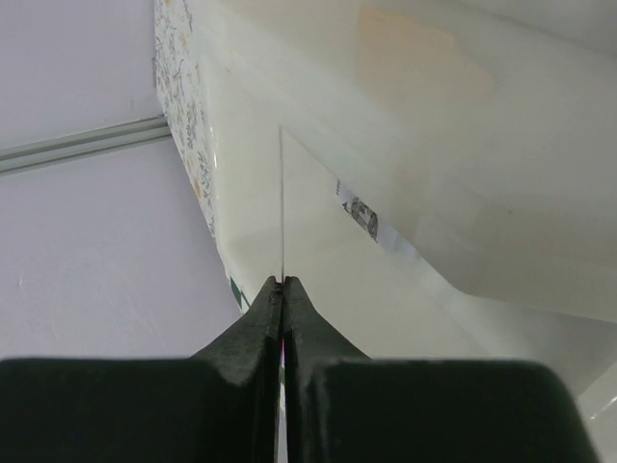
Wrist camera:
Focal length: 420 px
Let me check the distance from the spot at x=48, y=82 to the spot at x=95, y=344. (Unit: centimeters) About 37.4 centimeters
Measure how much further back the spot at x=48, y=82 is relative to the spot at x=451, y=240. (Unit: centimeters) About 47.7 centimeters
How far is the spot at x=451, y=240 away from the spot at x=540, y=34, in centimeters? About 9.0 centimeters
Length of the straight line joining the spot at x=542, y=290 and the spot at x=166, y=73, in centimeters? About 59.1 centimeters
Which is farther out, the spot at x=540, y=34 or the spot at x=55, y=116? The spot at x=55, y=116
